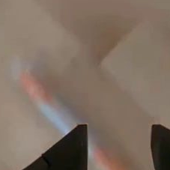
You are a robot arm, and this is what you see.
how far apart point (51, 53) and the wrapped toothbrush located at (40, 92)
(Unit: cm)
3.3 cm
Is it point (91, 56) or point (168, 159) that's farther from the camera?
Point (91, 56)
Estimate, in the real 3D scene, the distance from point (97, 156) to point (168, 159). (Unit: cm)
11.8 cm
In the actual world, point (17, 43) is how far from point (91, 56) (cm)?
5.5 cm
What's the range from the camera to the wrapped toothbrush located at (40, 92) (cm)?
18.7 cm
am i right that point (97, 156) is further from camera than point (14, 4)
Yep
